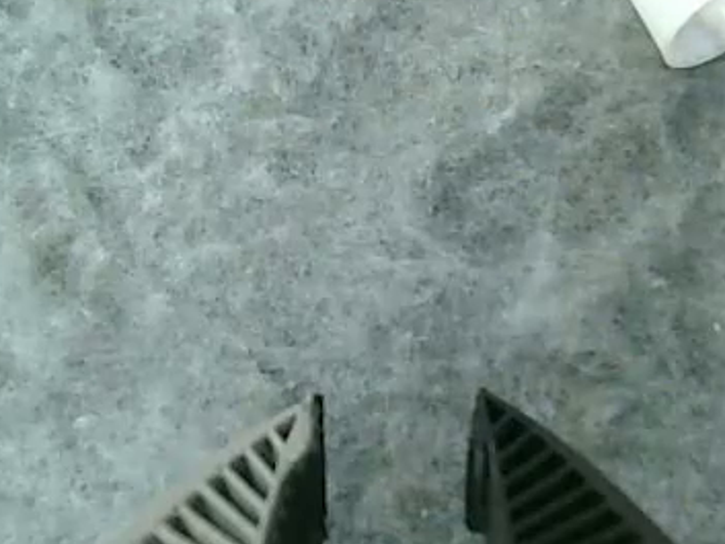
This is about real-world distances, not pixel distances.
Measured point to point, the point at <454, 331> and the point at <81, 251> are 6 centimetres apart.
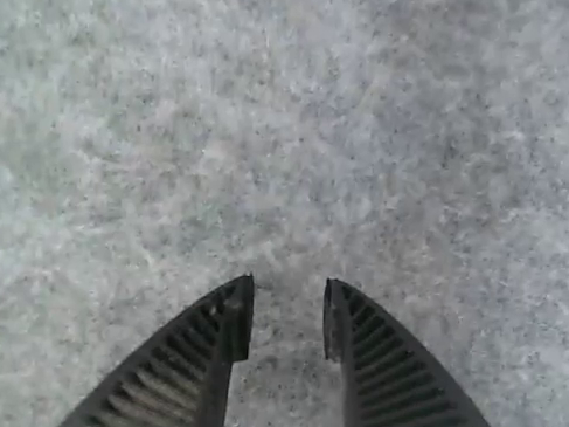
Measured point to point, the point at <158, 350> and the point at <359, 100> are 8 centimetres apart.
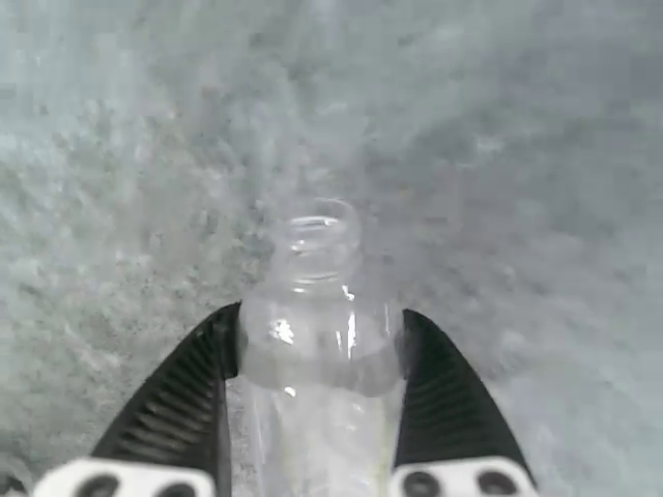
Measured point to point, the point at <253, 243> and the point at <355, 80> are 6 centimetres apart.
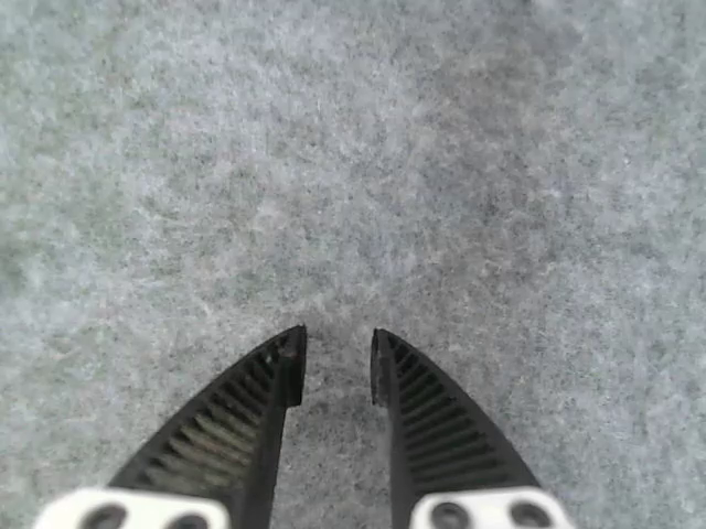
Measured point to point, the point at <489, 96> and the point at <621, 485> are 12 centimetres apart.
